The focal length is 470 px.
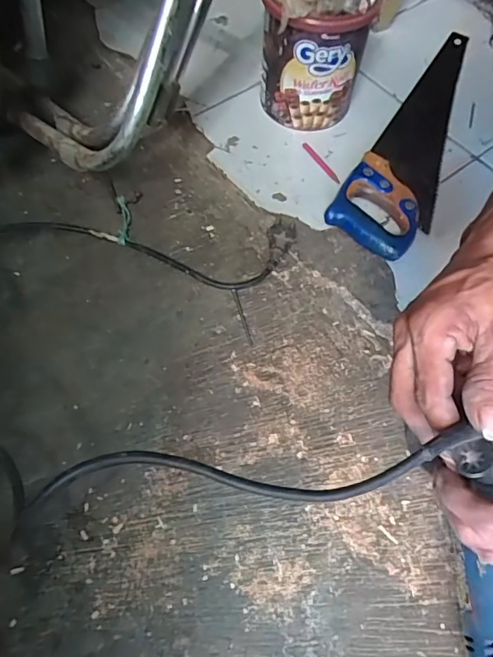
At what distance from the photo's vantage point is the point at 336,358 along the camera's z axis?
1.699ft

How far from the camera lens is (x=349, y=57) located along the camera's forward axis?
577mm

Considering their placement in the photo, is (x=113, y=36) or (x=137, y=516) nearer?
(x=137, y=516)

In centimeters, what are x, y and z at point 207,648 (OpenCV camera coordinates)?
(-3.3, 26.7, 39.3)

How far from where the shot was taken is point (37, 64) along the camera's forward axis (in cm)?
57.0

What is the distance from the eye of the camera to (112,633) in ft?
1.292

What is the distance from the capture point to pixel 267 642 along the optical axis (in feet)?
1.306

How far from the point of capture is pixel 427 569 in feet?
1.405

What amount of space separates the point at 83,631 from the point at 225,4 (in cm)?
87.2

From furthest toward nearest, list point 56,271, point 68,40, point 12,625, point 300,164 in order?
point 68,40
point 300,164
point 56,271
point 12,625

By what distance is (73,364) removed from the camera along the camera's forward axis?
49.6 cm

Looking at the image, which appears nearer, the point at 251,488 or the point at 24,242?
the point at 251,488

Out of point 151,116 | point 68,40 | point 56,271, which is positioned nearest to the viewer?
point 151,116

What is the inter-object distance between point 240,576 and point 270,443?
0.398 feet

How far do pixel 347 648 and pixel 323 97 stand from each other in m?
0.610

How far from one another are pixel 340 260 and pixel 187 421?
0.265m

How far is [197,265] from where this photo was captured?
1.835 feet

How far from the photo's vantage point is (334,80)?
597 mm

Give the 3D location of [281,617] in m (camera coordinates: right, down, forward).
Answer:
(0.030, 0.248, 0.407)

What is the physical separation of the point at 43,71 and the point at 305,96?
12.90 inches

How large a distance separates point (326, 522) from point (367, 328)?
0.213 metres

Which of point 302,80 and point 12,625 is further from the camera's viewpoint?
point 302,80

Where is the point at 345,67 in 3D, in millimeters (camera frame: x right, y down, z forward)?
(123, -325, 588)
